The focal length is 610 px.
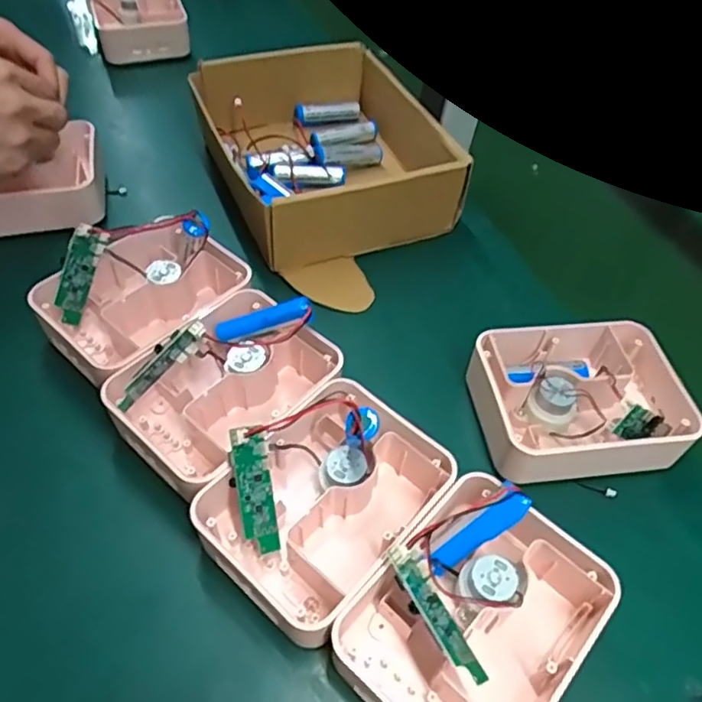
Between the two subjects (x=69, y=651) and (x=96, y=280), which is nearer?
(x=69, y=651)

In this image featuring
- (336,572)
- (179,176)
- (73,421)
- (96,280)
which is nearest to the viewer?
(336,572)

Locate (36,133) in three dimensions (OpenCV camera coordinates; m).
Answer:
(-0.229, -0.158, 0.440)

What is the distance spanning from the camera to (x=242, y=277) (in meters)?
0.433

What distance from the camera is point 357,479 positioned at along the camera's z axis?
1.133ft

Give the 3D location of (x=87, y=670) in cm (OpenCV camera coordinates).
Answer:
(-13.7, 16.6, 31.4)

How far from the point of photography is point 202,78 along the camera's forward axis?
0.550m

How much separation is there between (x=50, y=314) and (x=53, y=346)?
0.084 ft

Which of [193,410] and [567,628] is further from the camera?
[193,410]

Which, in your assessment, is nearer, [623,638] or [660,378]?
[623,638]

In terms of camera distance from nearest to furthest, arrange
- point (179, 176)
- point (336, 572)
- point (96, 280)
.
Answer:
point (336, 572) → point (96, 280) → point (179, 176)

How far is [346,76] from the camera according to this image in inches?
23.88

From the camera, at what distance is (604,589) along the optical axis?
0.308 metres

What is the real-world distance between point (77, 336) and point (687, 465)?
1.410 feet

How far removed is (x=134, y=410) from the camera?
1.282 ft

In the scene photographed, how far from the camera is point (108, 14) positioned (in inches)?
27.01

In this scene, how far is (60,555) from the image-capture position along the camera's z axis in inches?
13.49

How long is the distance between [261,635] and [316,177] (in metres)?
0.378

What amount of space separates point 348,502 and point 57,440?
188 mm

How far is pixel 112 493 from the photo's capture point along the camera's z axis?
1.195 ft

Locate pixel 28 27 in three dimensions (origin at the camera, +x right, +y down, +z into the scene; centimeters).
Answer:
(-51.9, -52.0, 97.4)

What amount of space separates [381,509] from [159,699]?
0.153 meters

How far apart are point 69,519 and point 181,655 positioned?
0.341 ft
